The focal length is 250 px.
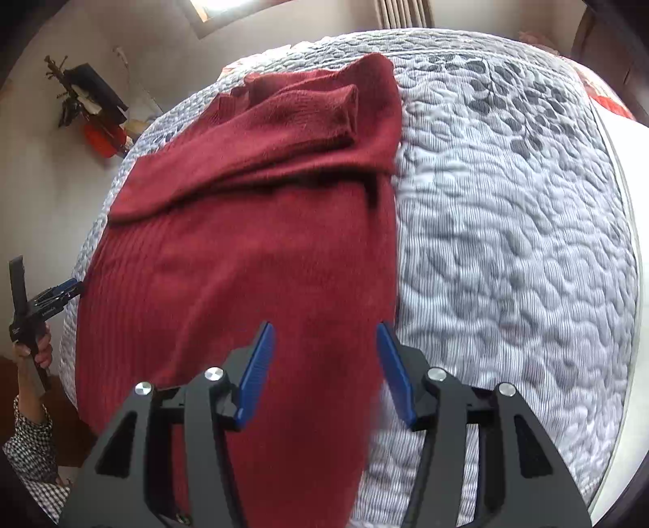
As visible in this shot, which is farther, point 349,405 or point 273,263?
point 273,263

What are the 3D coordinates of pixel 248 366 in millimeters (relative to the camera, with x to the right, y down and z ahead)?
(-29, 37, 83)

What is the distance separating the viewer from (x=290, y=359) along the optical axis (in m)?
0.153

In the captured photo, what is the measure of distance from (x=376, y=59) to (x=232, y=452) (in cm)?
38.7

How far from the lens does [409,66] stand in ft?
0.717

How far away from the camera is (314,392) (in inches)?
5.47

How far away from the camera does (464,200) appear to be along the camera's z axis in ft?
0.530

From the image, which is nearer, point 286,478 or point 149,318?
point 286,478

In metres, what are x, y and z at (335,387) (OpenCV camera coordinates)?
(0.005, 0.071, 0.135)

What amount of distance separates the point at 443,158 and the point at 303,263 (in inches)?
5.76

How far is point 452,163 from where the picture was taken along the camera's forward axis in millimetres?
176

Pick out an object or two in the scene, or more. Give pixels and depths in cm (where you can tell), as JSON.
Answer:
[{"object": "dark red ribbed sweater", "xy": [243, 252], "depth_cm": 19.4}, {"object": "white sheet", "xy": [633, 284]}, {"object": "grey quilted bedspread", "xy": [507, 244], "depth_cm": 14.7}, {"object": "chest", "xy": [264, 142], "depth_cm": 22.6}]

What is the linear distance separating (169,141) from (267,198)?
1.278 ft

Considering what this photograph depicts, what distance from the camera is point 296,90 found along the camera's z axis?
23.3 cm

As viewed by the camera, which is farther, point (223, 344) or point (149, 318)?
point (149, 318)

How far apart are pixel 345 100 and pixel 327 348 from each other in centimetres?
21.2

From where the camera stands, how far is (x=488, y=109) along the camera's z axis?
17.9 centimetres

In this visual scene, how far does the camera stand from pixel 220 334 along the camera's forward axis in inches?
6.95
